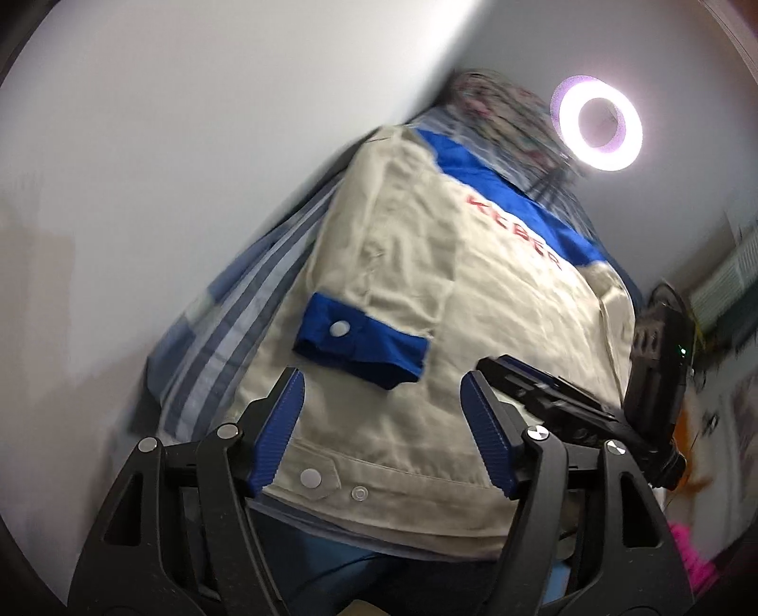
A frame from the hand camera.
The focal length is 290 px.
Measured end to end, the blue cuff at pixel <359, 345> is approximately 96 millimetres.
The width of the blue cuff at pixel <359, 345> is 45 millimetres.
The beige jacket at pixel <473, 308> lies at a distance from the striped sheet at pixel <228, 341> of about 257 millimetres.
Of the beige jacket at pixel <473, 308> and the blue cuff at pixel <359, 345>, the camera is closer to the blue cuff.
